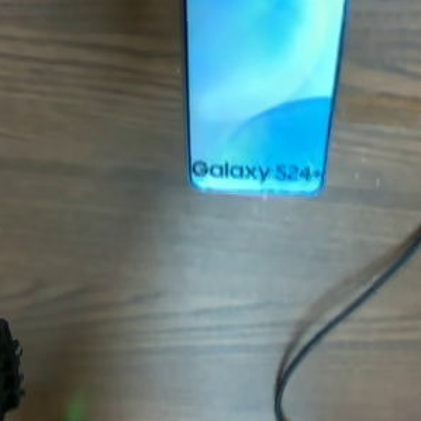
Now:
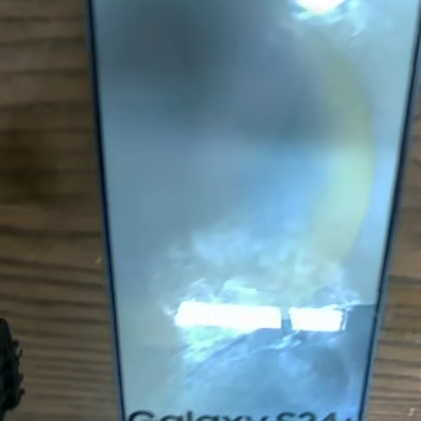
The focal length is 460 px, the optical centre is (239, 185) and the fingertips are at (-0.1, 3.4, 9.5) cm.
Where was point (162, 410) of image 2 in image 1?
[211, 161]
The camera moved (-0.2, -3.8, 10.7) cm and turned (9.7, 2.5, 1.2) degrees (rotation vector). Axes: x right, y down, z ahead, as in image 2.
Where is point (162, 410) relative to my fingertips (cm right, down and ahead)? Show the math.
Same point in image 1: (211, 161)
Lens distortion: small
With the camera's turn undone = (211, 161) rotated by (-9.7, -2.5, -1.2) degrees = (191, 240)
Shift in y = 240 - 410 = -170 px
Pixels from centre = 240 - 185 = 55 px
Depth = (focal length · move down - pixels from centre · move ahead) / shift = (460 · (-3.8) - 55 · 10.7) / (-170) = (-1748 - 588.5) / (-170) = -2336.5 / (-170) = 13.7 cm
Right of the camera = (x - centre x) · depth / focal length = (162 - 239) · 13.7 / 460 = -2.3 cm
Down from the camera = (y - centre y) · depth / focal length = (410 - 185) · 13.7 / 460 = 6.7 cm
Offset = (right, down, depth) - fingertips = (-2.3, 6.7, 13.7) - (-0.1, 3.4, 9.5) = (-2.2, 3.3, 4.2) cm
Between the fingers? no
